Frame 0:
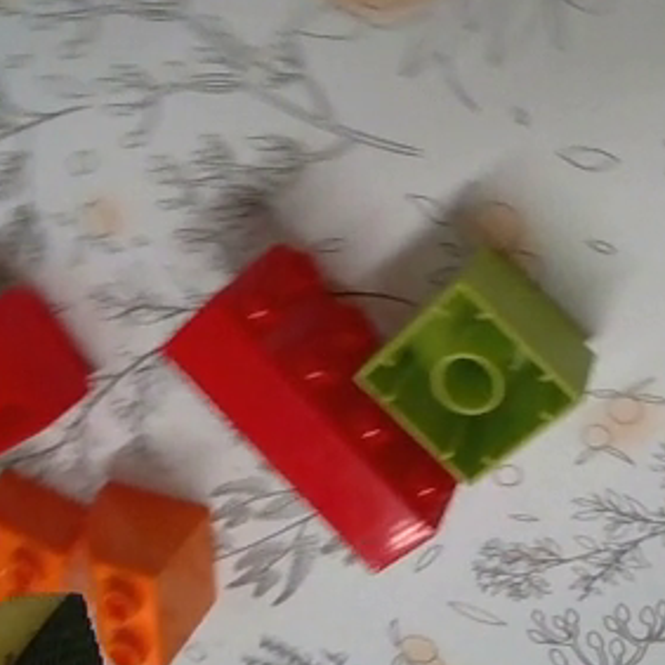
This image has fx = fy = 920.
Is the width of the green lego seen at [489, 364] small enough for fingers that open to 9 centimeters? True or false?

True

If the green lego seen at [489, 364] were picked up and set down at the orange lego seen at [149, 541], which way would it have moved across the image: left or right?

Left

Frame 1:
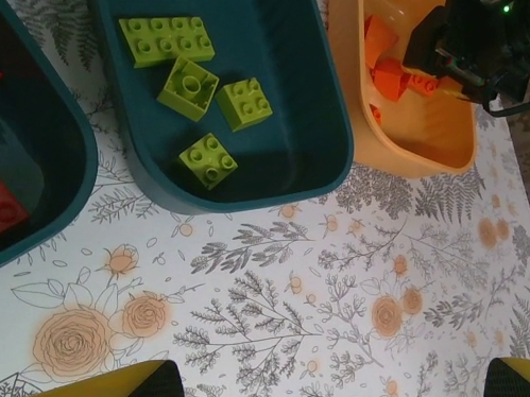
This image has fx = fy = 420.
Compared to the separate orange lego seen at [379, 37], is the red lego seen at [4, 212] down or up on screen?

Down

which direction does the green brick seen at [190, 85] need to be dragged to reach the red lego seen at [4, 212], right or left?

Left

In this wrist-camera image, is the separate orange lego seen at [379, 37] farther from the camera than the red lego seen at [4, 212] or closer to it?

Farther

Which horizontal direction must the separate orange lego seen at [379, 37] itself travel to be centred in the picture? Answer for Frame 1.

Left

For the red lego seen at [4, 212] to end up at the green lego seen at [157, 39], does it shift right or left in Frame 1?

Right

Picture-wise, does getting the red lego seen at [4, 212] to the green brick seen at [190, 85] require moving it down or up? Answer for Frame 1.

Up

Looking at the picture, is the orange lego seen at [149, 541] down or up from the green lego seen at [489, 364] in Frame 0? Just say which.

Down

